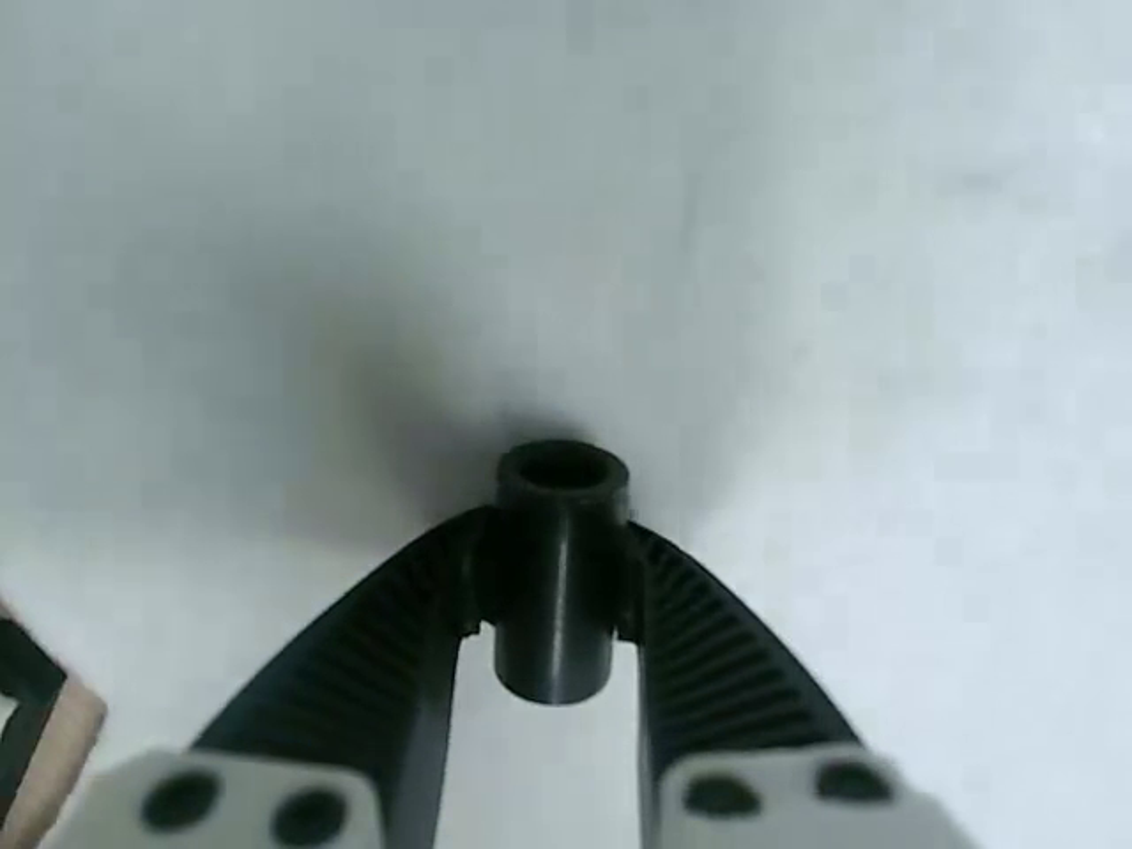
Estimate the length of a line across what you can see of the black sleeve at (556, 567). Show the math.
Real size ≈ 4.5 cm
Endpoints: (556, 439), (556, 704)
Size in the image = 704 - 439 = 265 px
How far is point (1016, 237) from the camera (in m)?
0.13
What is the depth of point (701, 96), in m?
0.12
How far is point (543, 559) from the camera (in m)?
0.12
